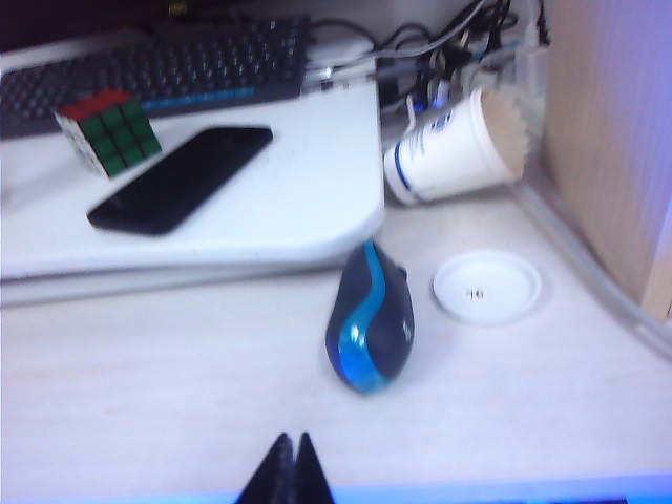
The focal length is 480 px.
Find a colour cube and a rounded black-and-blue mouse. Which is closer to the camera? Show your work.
Colour cube: pixel (106, 132), depth ≈ 42.1 cm
Rounded black-and-blue mouse: pixel (370, 317), depth ≈ 25.0 cm
Depths: 25.0 < 42.1
Answer: rounded black-and-blue mouse
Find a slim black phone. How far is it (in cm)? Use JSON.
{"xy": [181, 179], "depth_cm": 38.4}
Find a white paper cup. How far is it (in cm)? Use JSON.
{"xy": [457, 147], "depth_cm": 34.5}
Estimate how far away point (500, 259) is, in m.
0.336
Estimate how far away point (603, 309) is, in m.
0.290
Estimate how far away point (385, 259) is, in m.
0.283
